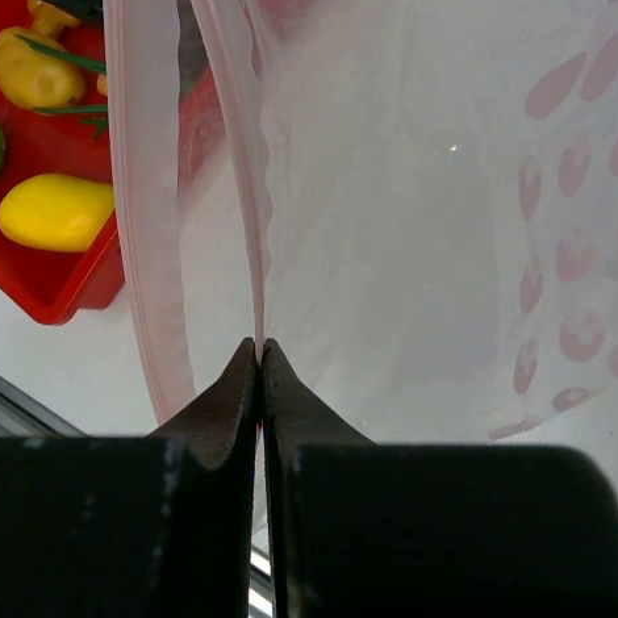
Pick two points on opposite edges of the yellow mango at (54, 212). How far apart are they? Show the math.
Real span ≈ 6.3 cm
Edge pixels: (47, 249), (63, 174)
Span in pixels = √((63 - 47)² + (249 - 174)²) = 77 px
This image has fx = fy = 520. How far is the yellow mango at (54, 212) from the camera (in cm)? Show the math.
Depth = focal length × real span / span in pixels = 520 × 6.3 / 77 = 42.5 cm
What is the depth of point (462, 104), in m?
0.37
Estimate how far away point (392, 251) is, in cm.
37.9
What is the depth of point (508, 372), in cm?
34.8
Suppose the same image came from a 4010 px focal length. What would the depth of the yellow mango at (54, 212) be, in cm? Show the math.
Depth = focal length × real span / span in pixels = 4010 × 6.3 / 77 = 328.1 cm
